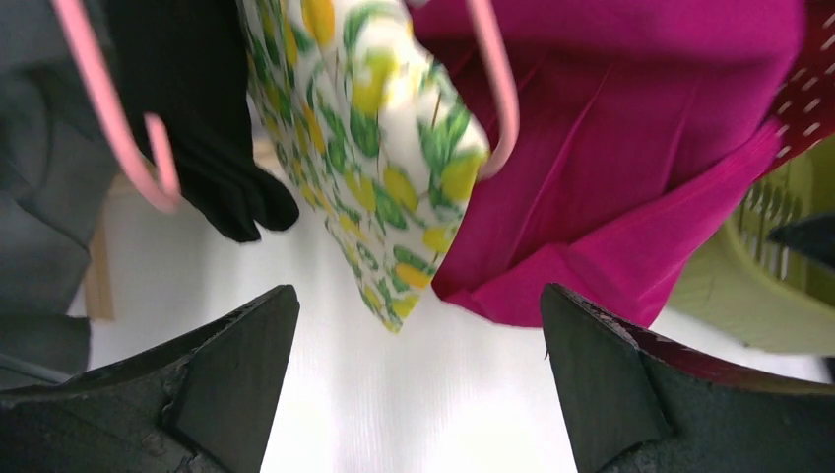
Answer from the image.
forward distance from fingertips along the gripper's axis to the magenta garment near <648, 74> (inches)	3.7
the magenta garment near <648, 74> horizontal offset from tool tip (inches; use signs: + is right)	+4.0
